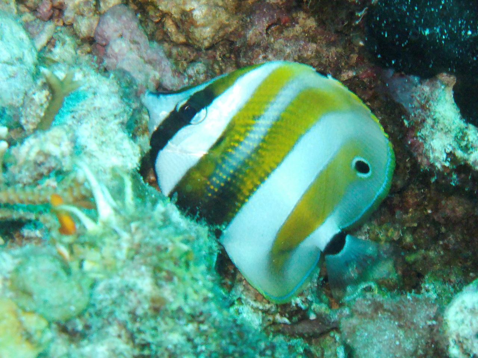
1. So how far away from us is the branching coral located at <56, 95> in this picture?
184 millimetres.
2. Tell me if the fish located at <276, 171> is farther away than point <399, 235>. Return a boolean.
False
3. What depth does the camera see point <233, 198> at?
174 millimetres.
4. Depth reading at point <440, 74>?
190 millimetres.
